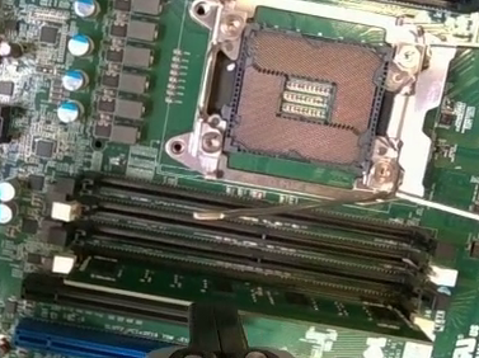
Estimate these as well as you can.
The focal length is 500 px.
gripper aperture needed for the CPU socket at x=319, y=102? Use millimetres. 86 millimeters
